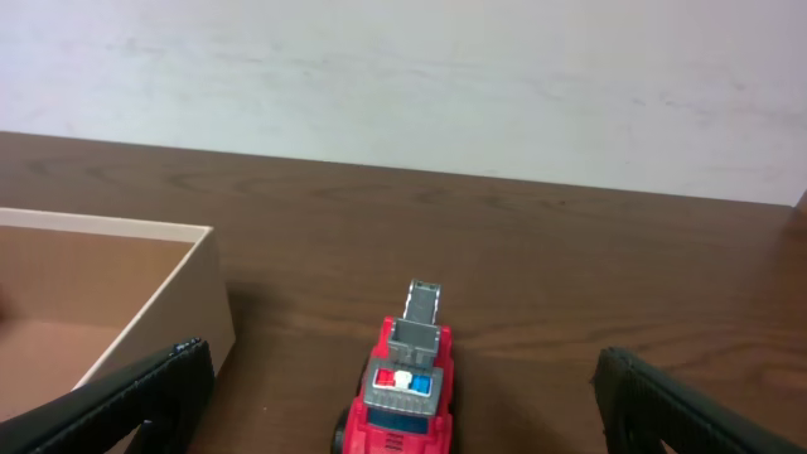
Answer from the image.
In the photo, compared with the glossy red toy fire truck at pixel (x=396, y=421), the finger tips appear higher.
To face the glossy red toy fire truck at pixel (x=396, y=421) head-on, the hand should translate 0.2 centimetres left and 10.9 centimetres down.
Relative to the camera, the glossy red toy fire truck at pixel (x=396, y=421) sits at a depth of 21.1 centimetres.
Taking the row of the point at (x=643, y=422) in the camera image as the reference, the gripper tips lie above it.
